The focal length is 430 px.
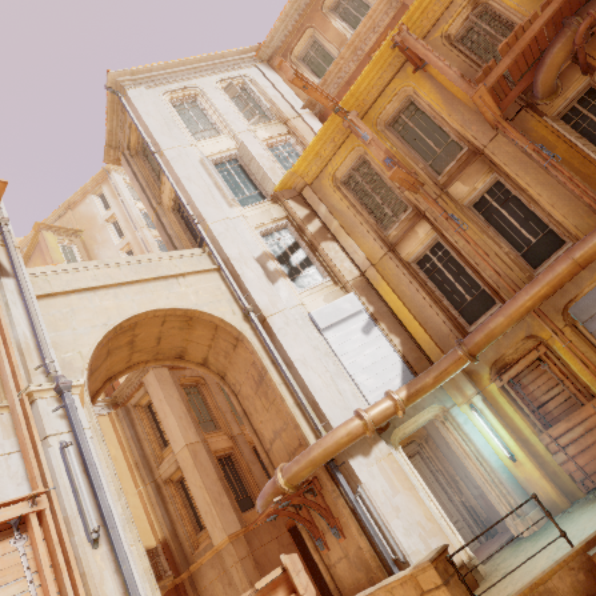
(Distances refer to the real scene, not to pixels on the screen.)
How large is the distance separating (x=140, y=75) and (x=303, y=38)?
6.79 metres

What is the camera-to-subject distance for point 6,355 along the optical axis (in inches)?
320

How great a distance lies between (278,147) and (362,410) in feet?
36.7

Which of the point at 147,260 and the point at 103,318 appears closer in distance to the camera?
the point at 103,318

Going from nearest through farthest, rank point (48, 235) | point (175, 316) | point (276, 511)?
1. point (276, 511)
2. point (175, 316)
3. point (48, 235)

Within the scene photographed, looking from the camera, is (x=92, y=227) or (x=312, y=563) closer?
(x=312, y=563)

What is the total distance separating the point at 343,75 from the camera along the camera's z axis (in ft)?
54.4

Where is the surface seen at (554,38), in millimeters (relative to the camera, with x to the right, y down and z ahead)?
(5768, -5848, 9016)

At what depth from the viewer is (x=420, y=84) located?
12.2 metres

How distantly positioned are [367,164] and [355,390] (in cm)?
722

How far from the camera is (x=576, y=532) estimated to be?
743cm

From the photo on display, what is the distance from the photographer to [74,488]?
709 cm

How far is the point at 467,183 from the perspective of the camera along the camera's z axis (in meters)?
11.3

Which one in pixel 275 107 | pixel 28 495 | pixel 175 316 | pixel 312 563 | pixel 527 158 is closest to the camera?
pixel 28 495

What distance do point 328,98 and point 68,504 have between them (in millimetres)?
11322

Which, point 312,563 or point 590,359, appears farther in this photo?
point 312,563

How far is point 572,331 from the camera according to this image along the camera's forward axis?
9345mm

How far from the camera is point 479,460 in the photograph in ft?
33.5

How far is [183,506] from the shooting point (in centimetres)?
1859

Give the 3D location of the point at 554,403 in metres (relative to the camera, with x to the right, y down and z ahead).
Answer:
(6.20, 2.54, 9.65)

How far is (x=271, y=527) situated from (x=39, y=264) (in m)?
32.5

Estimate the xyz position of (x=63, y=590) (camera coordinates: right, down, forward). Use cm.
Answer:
(-318, 402, 627)

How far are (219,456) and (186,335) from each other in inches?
345
